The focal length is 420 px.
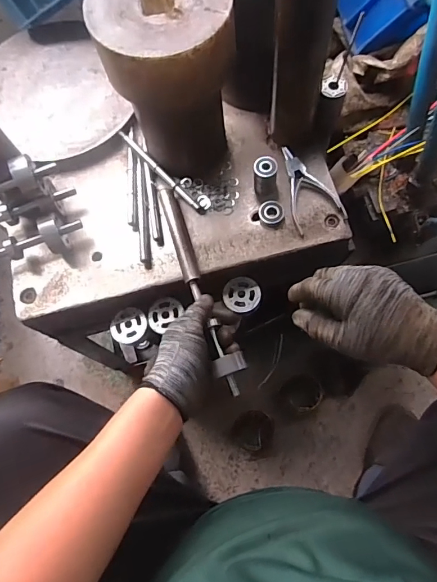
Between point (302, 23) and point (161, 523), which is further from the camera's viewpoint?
point (161, 523)

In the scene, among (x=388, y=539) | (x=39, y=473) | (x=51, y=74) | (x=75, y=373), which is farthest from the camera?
(x=75, y=373)

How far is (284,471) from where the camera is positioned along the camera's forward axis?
0.862 meters

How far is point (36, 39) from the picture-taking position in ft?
2.267

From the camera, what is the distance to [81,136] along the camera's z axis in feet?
2.035

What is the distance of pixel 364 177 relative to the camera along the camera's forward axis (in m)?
0.682

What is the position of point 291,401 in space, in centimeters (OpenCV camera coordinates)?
(15.4, 23.4, 86.7)

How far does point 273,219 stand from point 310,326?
0.198 m

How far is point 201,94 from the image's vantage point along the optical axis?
18.83 inches

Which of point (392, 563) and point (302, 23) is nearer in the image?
point (392, 563)

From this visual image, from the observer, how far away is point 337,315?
0.402 m

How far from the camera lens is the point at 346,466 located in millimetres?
854

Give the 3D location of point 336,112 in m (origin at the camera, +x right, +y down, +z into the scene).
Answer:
(0.165, -0.248, 0.574)

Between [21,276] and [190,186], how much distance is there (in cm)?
26.1

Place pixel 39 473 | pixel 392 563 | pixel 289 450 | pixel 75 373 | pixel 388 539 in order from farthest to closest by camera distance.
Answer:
pixel 75 373
pixel 289 450
pixel 39 473
pixel 388 539
pixel 392 563

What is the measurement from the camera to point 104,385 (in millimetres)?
967

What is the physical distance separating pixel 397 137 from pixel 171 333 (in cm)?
47.0

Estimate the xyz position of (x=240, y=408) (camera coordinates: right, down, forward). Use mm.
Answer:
(51, 260, 912)

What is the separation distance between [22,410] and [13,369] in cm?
57.4

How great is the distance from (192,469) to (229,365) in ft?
1.610

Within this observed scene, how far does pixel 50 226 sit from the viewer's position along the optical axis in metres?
0.541

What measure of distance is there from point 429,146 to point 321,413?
0.576 metres

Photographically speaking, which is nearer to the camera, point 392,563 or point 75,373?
point 392,563
